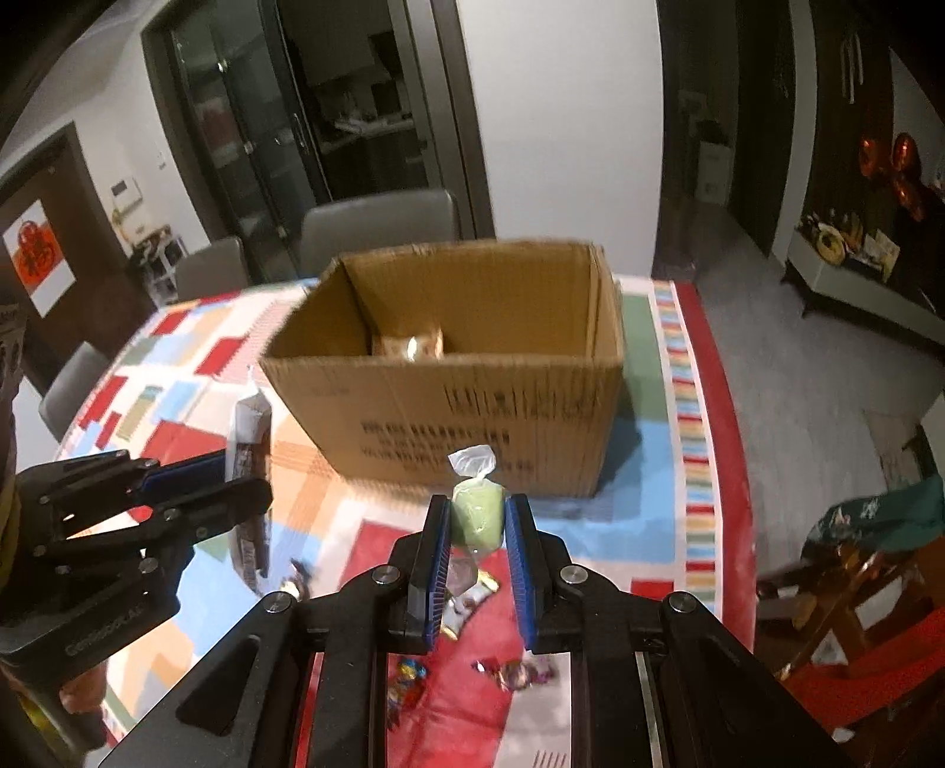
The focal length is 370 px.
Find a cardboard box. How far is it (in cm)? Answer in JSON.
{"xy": [526, 380], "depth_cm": 18.5}
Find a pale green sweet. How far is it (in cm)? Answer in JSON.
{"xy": [477, 516], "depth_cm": 11.7}
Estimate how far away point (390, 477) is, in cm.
30.6
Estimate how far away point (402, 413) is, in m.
0.23
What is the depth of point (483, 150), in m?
1.01
